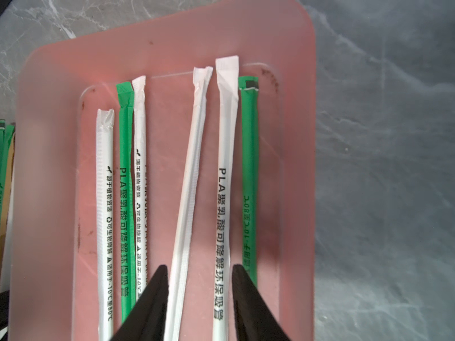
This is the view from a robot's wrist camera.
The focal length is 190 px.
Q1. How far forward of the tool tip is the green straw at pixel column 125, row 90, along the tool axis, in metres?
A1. 0.098 metres along the approach axis.

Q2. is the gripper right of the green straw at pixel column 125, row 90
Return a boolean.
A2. True

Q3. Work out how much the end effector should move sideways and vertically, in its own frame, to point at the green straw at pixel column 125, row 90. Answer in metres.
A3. The gripper should go 0.061 metres to the left and 0.071 metres up.

